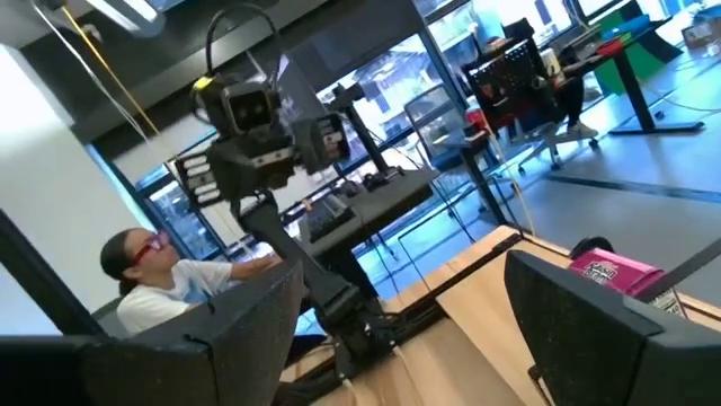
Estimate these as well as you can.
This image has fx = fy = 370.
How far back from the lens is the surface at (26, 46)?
Maybe 114 inches.
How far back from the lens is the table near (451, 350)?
Maybe 23 inches.
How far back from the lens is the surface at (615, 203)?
Maybe 90 inches.
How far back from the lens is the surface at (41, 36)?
Maybe 114 inches.
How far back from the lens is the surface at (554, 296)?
Maybe 3 inches.
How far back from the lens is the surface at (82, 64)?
Maybe 117 inches.
